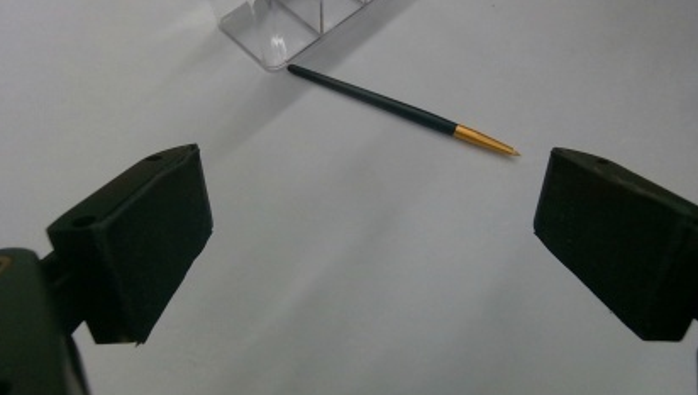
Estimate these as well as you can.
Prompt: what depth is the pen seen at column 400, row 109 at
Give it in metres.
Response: 0.220 m

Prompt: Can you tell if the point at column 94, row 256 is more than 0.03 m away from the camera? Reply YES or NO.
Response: YES

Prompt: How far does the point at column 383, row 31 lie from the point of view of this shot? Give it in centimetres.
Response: 24.7 cm

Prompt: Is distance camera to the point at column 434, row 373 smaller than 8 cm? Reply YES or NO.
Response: NO

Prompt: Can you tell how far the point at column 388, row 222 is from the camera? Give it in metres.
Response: 0.197 m

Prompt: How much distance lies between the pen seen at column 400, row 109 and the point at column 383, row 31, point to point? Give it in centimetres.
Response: 6.6 cm

